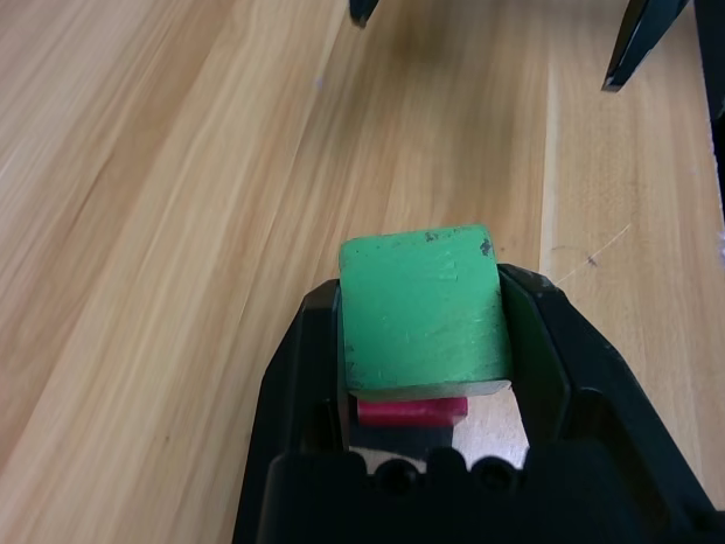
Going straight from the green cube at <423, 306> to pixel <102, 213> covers 20.2cm.
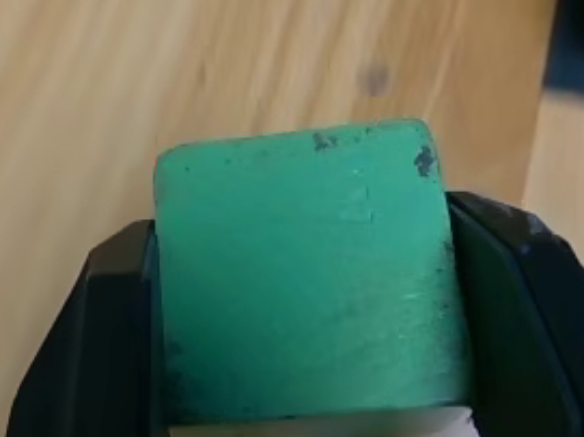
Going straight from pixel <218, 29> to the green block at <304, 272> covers 9.8cm.
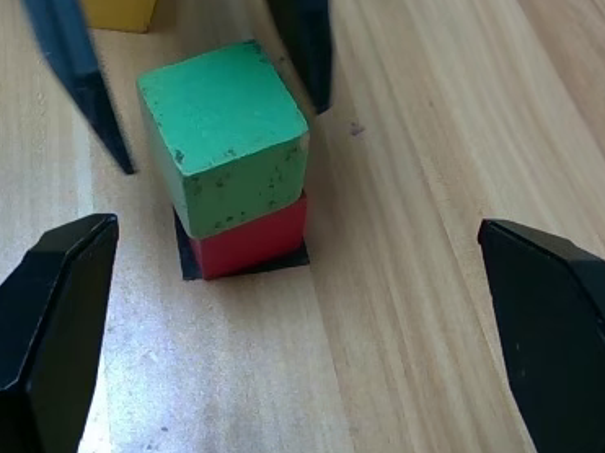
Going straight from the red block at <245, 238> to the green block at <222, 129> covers 5.0cm.
